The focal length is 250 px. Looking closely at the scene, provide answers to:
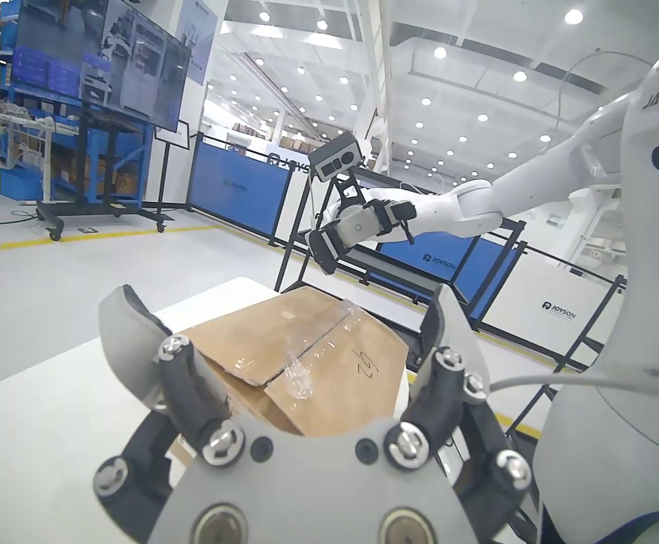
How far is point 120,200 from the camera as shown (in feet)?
8.545

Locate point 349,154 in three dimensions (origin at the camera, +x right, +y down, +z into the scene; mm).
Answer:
(46, -163, 325)

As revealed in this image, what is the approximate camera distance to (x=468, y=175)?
520.3cm

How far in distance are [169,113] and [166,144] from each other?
528 millimetres

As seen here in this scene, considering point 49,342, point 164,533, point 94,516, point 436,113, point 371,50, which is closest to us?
point 164,533

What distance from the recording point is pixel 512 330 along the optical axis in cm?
282.5

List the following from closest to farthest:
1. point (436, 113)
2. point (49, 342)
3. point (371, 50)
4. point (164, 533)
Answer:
1. point (164, 533)
2. point (49, 342)
3. point (371, 50)
4. point (436, 113)

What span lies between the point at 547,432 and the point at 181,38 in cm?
403.6

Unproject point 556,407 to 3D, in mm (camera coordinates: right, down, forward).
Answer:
(362, 196, 341)

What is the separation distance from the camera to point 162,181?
115.87 inches

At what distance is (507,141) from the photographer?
15.018 ft

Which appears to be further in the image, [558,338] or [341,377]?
[558,338]

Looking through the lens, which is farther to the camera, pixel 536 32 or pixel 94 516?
pixel 536 32

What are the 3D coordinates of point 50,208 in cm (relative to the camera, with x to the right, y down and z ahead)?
(-220.6, -56.9, 189.1)

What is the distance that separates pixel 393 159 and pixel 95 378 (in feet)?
20.630

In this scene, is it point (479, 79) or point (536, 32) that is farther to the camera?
point (479, 79)

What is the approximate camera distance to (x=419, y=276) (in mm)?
1172

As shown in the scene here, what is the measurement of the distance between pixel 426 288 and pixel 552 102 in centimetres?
480.7

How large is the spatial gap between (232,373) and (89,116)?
9.018 feet

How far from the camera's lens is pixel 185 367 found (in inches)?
2.80

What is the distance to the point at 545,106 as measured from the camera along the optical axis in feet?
11.517

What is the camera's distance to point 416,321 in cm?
260.5

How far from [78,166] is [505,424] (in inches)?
152.81
